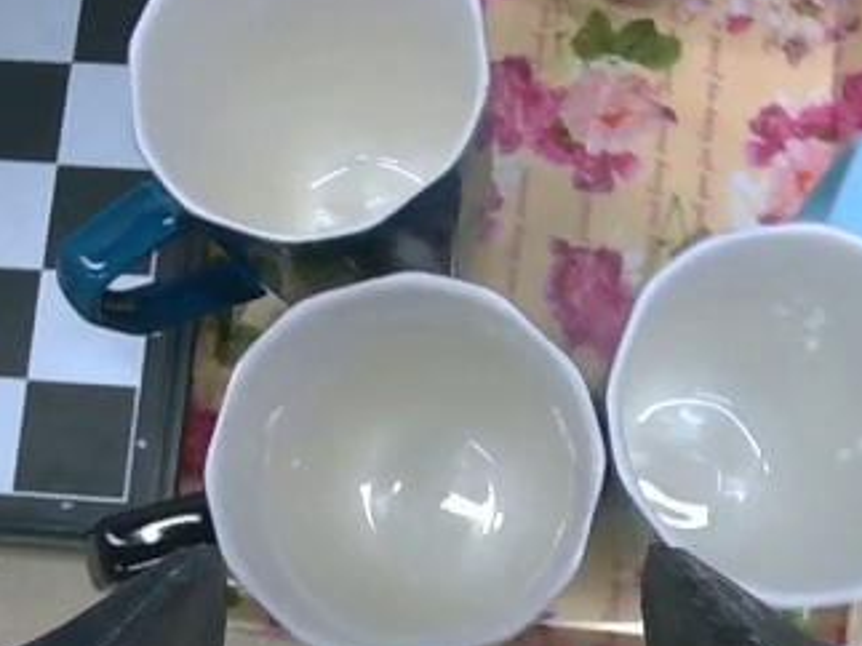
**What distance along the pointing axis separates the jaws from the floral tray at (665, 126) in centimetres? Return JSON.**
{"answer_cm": 22.3}

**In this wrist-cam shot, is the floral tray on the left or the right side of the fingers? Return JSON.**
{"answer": "right"}

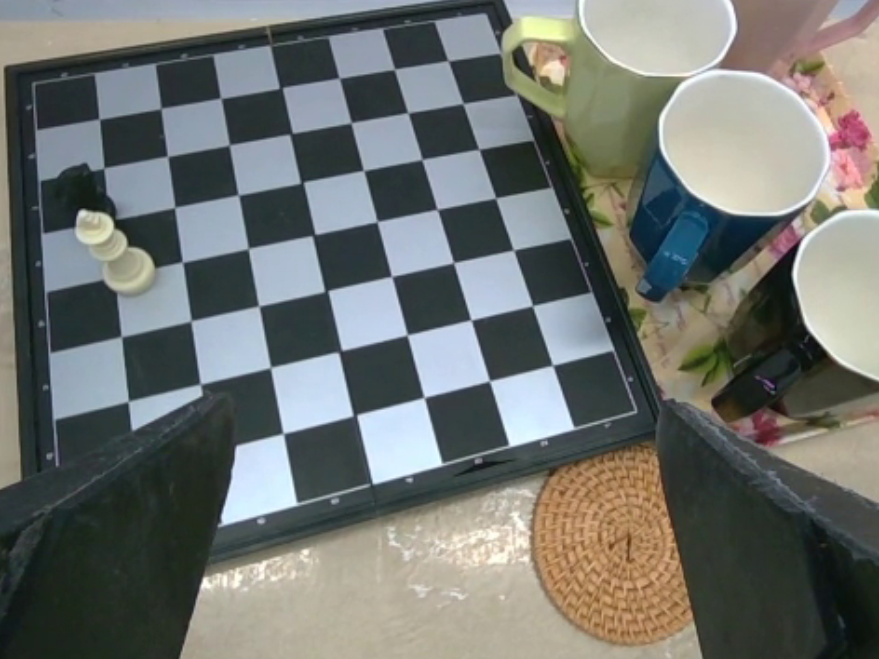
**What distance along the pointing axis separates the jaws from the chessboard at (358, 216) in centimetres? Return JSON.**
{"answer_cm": 23.0}

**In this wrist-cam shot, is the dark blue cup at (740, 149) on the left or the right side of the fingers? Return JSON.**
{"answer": "right"}

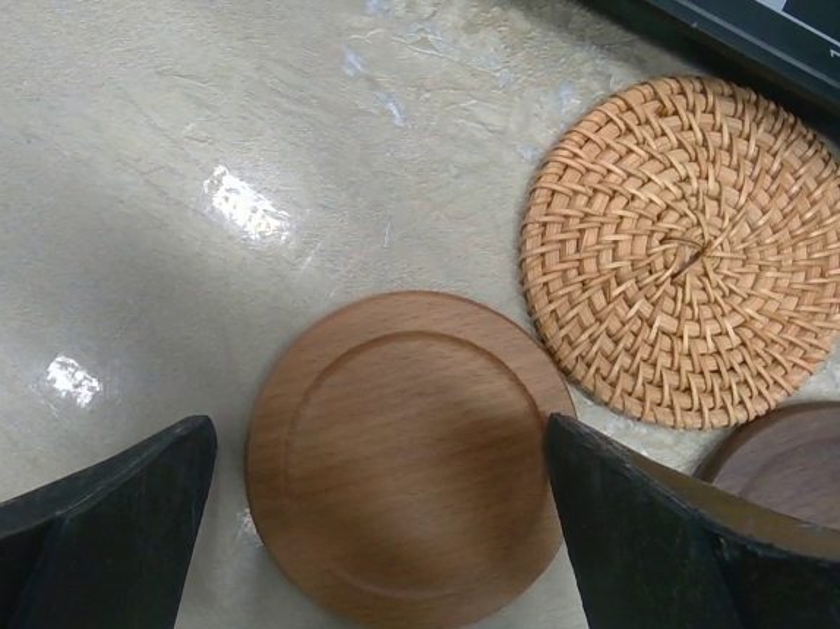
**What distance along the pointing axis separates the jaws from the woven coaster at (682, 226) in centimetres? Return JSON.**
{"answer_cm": 4.7}

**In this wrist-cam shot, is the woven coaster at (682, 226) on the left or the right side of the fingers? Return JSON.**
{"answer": "right"}

